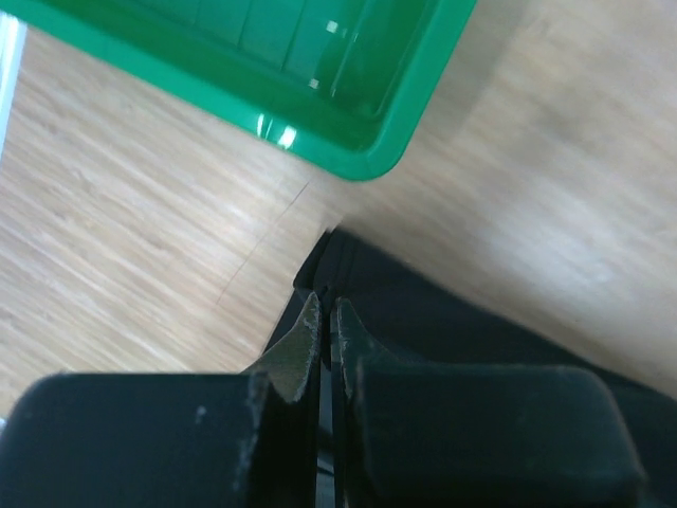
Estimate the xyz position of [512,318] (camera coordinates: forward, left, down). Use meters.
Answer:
(0.230, -0.096, 0.034)

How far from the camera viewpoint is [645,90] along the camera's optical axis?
0.181 metres

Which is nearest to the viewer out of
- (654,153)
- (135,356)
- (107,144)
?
(654,153)

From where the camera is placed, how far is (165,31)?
0.201 metres

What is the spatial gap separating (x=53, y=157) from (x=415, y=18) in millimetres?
230

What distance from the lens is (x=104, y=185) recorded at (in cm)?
25.6

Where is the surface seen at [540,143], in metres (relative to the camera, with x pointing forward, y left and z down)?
(0.197, -0.096, -0.054)

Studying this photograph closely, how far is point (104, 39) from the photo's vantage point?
0.529 feet

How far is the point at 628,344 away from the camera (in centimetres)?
22.1

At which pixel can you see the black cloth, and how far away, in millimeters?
(444, 318), 231 millimeters

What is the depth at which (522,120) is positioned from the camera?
19.5 cm

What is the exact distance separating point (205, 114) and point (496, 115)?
15.2 cm

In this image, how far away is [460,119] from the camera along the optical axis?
201 mm

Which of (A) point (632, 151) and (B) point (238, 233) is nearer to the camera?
(A) point (632, 151)

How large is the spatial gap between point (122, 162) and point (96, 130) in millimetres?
23

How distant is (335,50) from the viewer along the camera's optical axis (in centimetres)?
20.1

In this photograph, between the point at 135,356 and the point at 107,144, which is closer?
the point at 107,144

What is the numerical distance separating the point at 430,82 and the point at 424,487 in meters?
0.138
